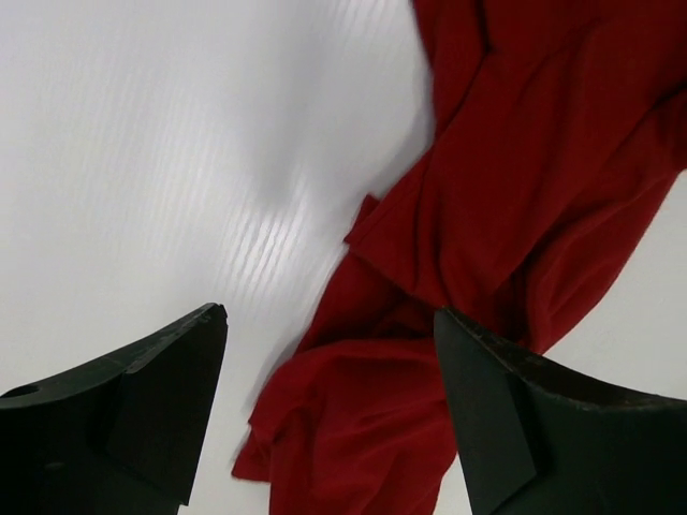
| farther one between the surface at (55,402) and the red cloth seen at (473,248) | red cloth seen at (473,248) |
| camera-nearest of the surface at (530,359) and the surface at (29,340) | surface at (530,359) |
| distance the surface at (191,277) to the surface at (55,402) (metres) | 0.187 |
